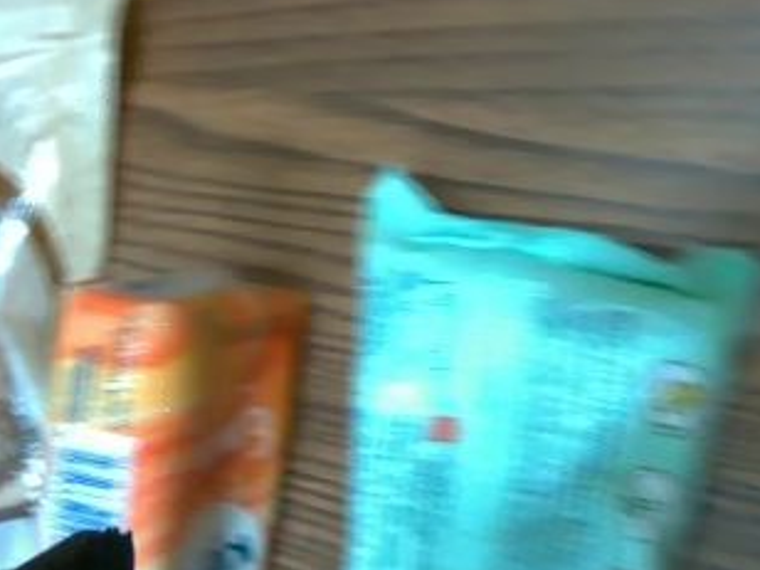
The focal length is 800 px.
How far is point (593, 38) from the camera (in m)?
0.17
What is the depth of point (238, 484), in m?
0.18
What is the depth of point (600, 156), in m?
0.17
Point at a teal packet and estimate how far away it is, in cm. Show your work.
Position in the image: (549, 339)
Opposite edges: (352, 448), (687, 523)
Span in the image = sqrt((687 - 352)^2 + (523 - 448)^2) = 343 px
Physical span: about 6.5 cm
Depth = focal length * physical span / span in the image = 800 * 6.5 / 343 = 15.2 cm
